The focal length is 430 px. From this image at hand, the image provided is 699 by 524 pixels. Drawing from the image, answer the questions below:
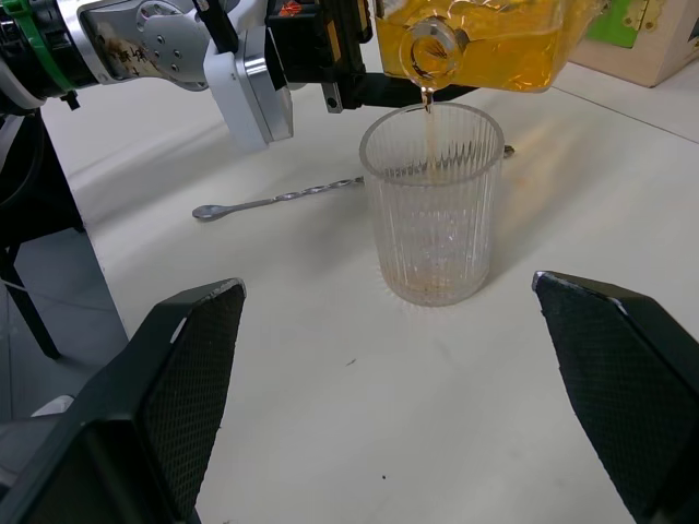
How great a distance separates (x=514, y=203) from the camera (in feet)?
0.960

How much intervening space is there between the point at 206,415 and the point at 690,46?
44.7 cm

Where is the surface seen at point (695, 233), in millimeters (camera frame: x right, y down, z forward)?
(207, -15, 251)

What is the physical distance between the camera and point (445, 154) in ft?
0.760

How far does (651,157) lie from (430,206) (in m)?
0.212

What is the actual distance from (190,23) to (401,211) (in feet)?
0.532

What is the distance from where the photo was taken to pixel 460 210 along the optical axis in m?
0.197

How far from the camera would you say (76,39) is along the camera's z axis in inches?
9.96

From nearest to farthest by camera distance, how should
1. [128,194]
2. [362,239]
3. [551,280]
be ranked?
[551,280] → [362,239] → [128,194]

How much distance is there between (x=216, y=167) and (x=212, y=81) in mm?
209

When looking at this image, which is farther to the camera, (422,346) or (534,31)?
(422,346)

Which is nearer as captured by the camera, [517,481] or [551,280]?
[551,280]

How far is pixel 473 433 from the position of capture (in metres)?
0.203

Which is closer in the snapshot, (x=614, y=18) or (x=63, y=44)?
(x=63, y=44)

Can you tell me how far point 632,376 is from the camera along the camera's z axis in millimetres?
69

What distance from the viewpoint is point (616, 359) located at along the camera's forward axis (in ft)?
0.239

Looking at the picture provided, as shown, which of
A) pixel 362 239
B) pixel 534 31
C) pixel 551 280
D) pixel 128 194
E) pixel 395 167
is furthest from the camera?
pixel 128 194

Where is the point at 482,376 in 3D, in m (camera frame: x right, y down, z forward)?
(0.069, 0.062, 0.222)

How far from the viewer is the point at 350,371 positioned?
234mm

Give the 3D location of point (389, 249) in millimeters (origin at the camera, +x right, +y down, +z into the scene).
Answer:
(22, -5, 233)

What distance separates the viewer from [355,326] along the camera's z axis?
0.830 ft

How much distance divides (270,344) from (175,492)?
19.0 cm

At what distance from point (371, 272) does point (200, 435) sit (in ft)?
0.684
